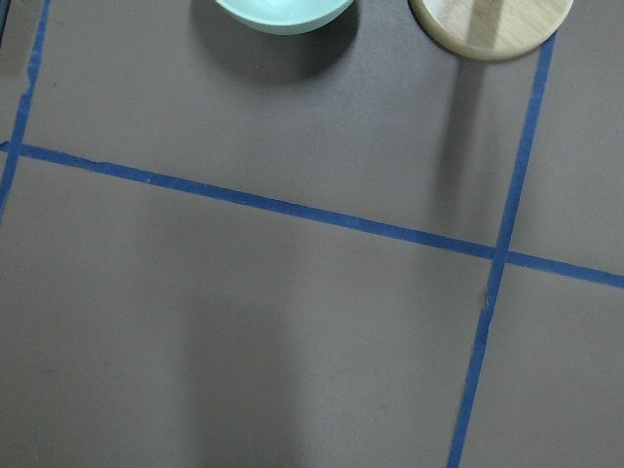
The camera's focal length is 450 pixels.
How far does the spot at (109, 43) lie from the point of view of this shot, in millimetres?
About 361 millimetres.
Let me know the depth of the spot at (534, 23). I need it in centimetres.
About 34.9 centimetres.
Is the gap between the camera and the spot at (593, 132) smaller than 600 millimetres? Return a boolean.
True
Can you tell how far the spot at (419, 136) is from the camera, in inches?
About 14.1 inches.
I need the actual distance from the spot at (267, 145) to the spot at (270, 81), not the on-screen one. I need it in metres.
About 0.051 metres.
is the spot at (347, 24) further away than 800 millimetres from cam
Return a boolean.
False
